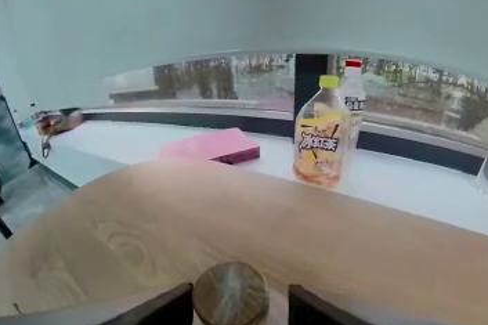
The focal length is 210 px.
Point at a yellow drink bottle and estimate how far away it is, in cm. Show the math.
Location: (321, 143)
Endpoints: (295, 125), (348, 134)
Size in the image = √((348 - 295)² + (134 - 125)²) = 54 px
Physical size ≈ 9.4 cm
Depth = focal length · physical size / size in the image = 210 · 9.4 / 54 = 36.6 cm
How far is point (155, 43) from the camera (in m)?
0.536
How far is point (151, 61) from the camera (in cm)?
57.9
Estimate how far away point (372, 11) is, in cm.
28.5
